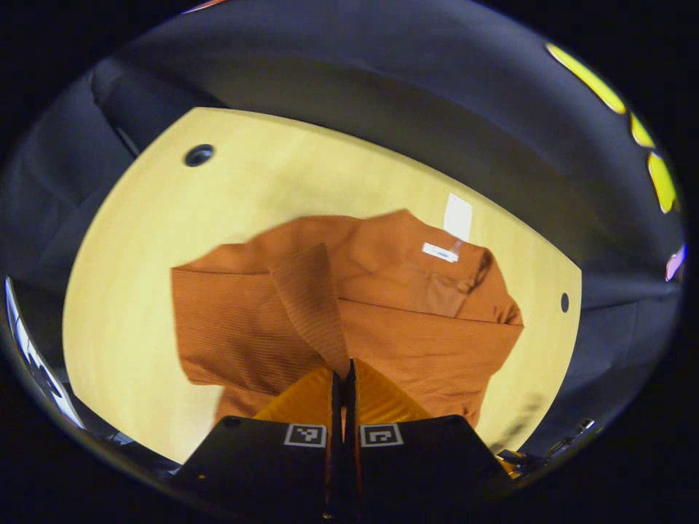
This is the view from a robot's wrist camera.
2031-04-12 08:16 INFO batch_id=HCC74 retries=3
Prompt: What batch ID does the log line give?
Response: The log line gives the batch ID as HCC74.

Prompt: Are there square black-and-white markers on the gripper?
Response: Yes, there is a square black-and-white marker on each side of the gripper.

Prompt: Could you estimate how far point <316, 202> is from the camera?
Response: Around 30.0 cm.

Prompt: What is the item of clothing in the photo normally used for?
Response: It is normally worn on the upper body.

Prompt: From the camera, how far is the white collar label at <440, 252>?
Response: Around 31.2 cm.

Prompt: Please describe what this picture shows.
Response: A gripper is pinching part of a rust-orange garment that is lying on a pale yellow wood-look table, with dark surroundings beyond it.

